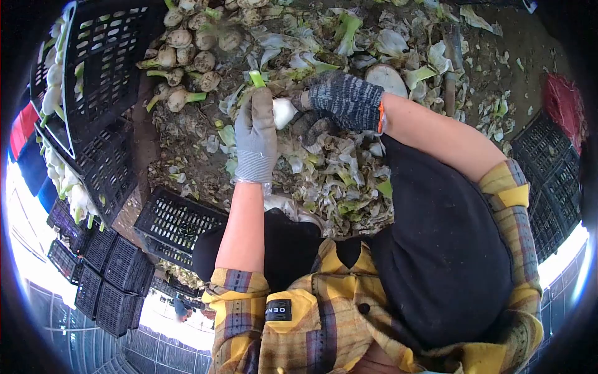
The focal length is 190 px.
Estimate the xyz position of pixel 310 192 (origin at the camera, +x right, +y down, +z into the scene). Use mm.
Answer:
(27, 20, 536)

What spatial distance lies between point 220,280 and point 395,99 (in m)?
0.33

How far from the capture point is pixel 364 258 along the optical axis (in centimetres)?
30.6

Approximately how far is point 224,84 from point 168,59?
0.523ft

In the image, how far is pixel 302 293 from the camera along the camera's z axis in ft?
0.66

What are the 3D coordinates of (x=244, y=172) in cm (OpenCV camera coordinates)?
(-7.2, -1.6, 24.1)

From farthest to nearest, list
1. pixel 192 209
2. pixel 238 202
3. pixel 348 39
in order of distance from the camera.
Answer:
pixel 192 209 → pixel 348 39 → pixel 238 202

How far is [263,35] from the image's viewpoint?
306 mm

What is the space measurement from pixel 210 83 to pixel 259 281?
0.41m

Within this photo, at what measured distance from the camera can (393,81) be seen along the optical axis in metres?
0.31

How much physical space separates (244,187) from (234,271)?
4.78 inches

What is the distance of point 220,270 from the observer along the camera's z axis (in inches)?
9.72

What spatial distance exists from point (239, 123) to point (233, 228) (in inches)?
5.63

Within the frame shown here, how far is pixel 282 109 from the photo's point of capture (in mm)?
232

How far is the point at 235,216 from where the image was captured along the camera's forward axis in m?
0.25

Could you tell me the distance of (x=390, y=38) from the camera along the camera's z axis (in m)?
0.27

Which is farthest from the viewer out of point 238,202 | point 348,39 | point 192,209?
point 192,209

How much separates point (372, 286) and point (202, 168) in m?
0.62

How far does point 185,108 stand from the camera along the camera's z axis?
448 mm

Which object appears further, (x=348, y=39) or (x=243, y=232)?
(x=348, y=39)

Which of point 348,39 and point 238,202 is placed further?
point 348,39

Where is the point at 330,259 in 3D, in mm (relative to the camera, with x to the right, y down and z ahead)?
(60, 148, 360)

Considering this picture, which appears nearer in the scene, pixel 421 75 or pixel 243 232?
pixel 243 232
